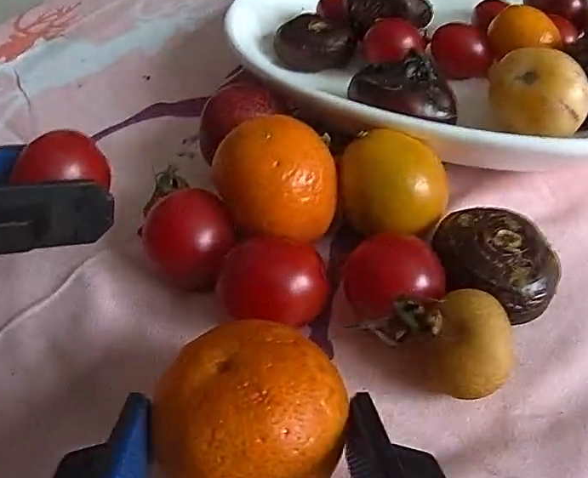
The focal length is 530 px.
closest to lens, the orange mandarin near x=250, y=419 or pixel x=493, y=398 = orange mandarin near x=250, y=419
